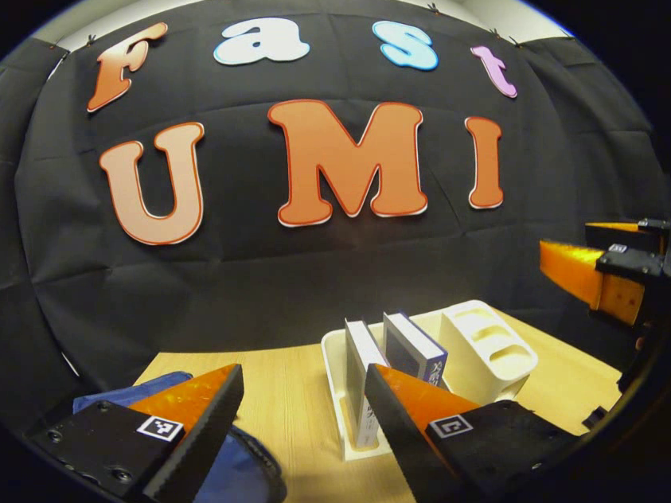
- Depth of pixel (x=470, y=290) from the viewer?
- It's roughly 26.0 inches from the lens.
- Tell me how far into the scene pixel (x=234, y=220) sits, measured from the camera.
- Pixel (x=234, y=220) sits about 20.2 inches away.
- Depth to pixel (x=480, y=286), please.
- 26.2 inches.
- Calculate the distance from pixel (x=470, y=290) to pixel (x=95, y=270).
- It's about 42.3 inches.
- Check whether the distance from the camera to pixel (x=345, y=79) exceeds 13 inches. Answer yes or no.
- Yes
